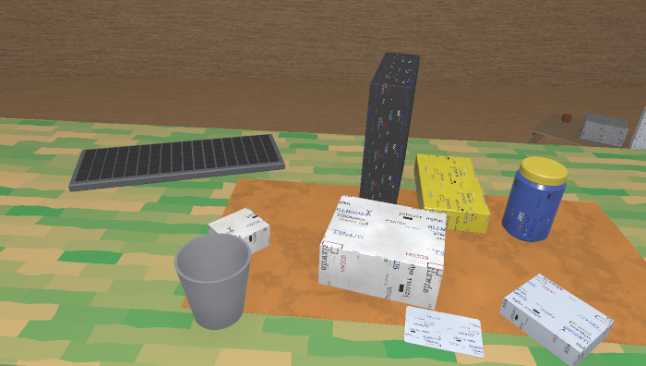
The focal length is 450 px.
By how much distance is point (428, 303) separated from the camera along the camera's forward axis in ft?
1.770

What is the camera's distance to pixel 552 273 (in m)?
0.608

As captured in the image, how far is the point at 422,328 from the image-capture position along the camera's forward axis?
517 mm

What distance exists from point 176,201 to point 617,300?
0.636 meters

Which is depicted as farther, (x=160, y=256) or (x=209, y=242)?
(x=160, y=256)

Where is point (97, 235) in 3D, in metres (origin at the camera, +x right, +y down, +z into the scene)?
(-0.323, 0.074, 0.637)

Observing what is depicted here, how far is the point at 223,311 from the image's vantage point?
0.486 meters

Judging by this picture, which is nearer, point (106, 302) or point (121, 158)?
point (106, 302)

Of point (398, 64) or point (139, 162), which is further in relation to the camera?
point (139, 162)

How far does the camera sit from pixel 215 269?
535 millimetres

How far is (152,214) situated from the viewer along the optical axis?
0.684 meters

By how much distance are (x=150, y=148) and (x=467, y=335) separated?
635mm

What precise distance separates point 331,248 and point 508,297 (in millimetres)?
214

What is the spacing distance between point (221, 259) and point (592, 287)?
476 mm

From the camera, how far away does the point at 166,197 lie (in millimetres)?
726

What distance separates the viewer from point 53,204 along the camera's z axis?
69.5 cm

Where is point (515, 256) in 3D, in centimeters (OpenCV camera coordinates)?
(27.2, 10.3, 63.5)
